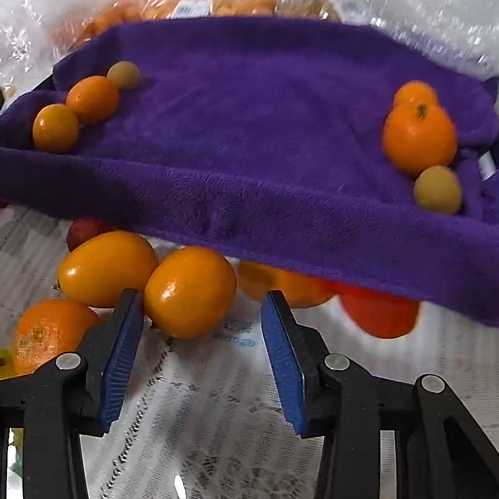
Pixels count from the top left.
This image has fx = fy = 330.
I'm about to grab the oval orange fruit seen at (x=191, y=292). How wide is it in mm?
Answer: 30
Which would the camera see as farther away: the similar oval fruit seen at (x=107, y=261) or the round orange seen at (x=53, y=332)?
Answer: similar oval fruit
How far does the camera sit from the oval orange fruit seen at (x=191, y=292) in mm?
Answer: 112
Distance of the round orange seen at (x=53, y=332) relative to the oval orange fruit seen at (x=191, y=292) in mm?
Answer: 51
